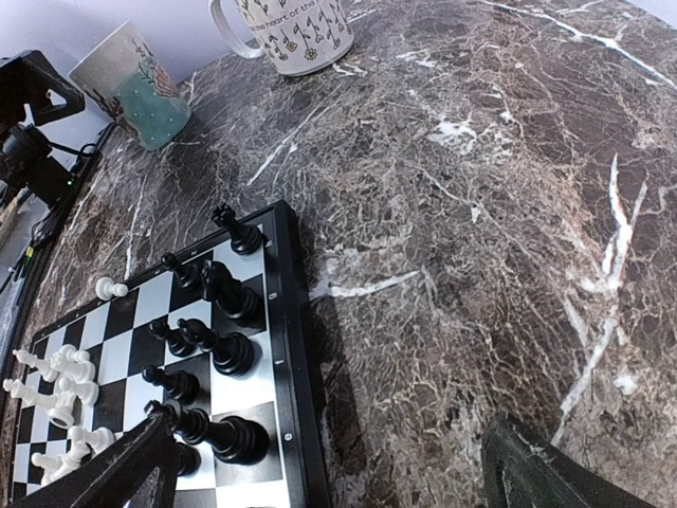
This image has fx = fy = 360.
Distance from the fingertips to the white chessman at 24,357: 0.237 metres.
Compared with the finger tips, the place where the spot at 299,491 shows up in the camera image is lower.
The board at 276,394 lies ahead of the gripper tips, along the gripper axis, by 0.035 metres.
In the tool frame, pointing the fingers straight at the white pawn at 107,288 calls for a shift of 0.150 metres to the left and 0.025 metres down.
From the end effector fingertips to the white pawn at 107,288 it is 0.193 metres.
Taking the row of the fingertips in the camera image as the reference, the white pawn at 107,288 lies above it.
